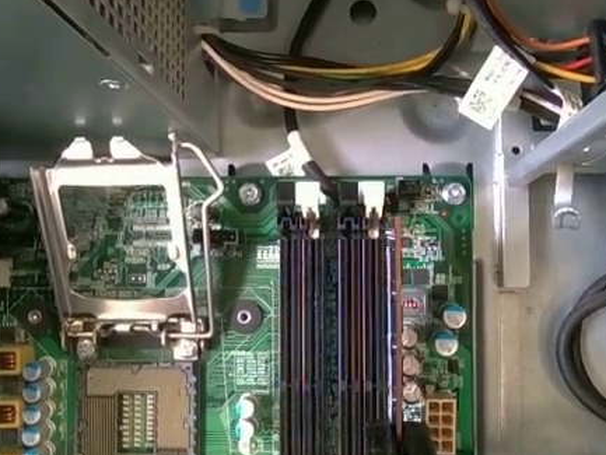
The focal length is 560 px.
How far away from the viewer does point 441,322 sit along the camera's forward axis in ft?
0.610

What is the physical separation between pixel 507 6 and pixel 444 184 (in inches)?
2.36

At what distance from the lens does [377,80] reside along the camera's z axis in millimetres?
199

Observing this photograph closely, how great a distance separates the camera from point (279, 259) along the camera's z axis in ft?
0.647

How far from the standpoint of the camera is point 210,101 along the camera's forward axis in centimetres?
20.1

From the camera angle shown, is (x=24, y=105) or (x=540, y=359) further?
(x=540, y=359)

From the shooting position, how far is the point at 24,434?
0.632 feet

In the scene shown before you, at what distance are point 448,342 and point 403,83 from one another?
0.302ft

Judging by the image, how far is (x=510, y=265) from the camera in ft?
0.635

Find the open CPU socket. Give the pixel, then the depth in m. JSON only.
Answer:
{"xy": [136, 417], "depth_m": 0.197}

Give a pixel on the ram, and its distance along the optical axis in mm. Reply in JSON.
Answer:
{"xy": [396, 332], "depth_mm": 184}

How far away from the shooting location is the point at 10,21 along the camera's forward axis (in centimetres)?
10.9

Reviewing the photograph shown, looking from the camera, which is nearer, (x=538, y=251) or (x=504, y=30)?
(x=504, y=30)

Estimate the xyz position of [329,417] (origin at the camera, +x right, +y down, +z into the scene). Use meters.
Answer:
(0.009, 0.065, 0.185)

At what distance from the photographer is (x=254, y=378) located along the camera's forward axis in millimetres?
195

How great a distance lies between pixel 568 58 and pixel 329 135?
0.086m

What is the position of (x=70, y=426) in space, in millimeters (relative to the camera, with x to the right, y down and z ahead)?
(-82, 71, 200)

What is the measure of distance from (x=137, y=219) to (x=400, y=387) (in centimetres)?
11.0

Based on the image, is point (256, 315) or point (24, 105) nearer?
point (24, 105)
